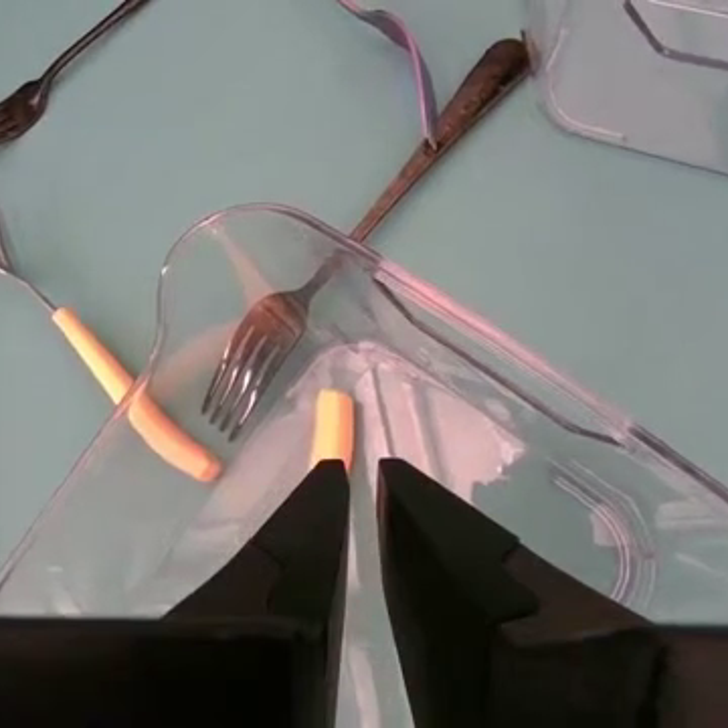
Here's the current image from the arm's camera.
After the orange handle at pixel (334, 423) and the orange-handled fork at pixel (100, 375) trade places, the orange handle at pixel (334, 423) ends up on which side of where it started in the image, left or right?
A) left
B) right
A
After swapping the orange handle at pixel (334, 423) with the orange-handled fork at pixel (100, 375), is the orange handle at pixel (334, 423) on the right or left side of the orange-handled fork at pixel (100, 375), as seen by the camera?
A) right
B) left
B
